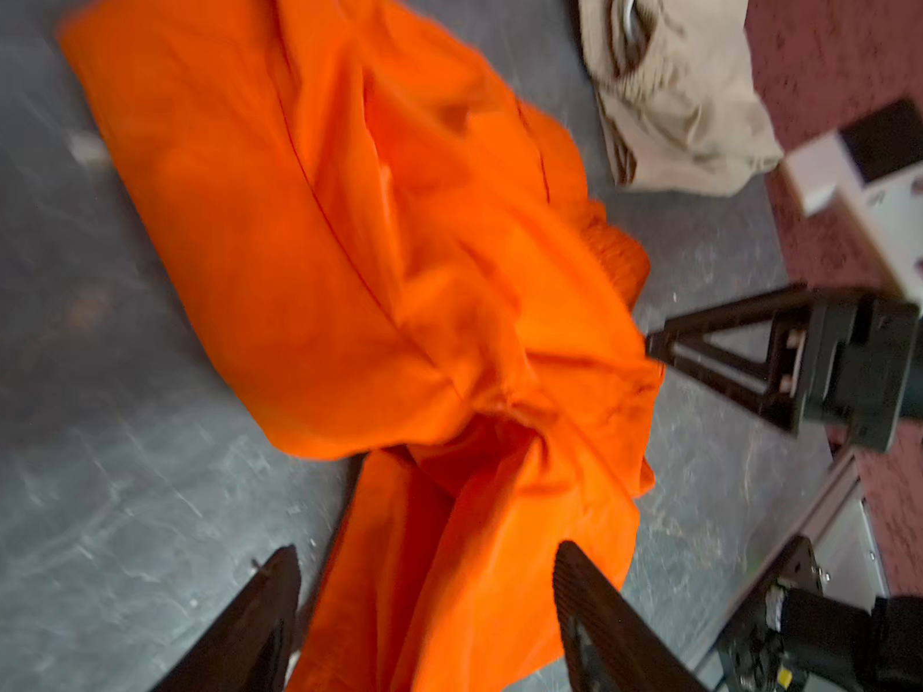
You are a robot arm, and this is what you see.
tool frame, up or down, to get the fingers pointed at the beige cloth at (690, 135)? up
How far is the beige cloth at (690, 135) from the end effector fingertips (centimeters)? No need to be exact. 45
